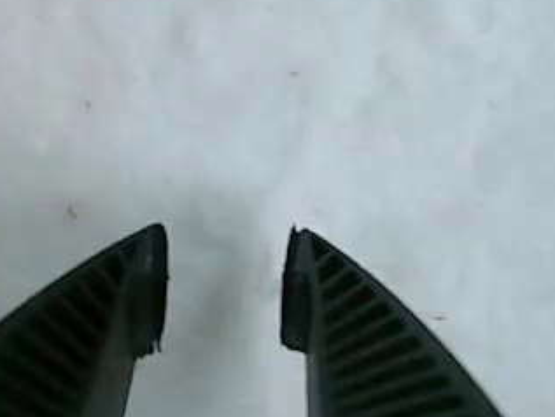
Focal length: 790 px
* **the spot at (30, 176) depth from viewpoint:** 7.2 inches
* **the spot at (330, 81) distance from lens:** 7.7 inches
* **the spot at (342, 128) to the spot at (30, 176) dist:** 3.0 inches
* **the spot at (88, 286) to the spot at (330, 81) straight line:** 3.8 inches
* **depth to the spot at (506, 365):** 7.9 inches
